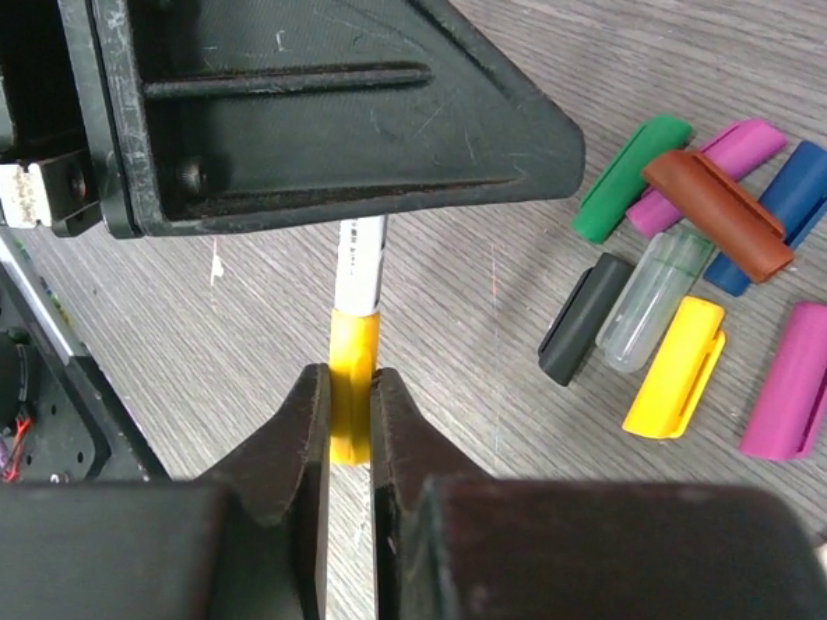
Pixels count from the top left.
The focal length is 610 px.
A grasp on the yellow cap at pixel column 692, row 347 requires a jaw opening of about 0.6in.
The longest side of the yellow cap at pixel column 692, row 347 is approximately 1.6in.
The estimated depth of the magenta pen cap at pixel column 794, row 400 from the camera is 5.9in.
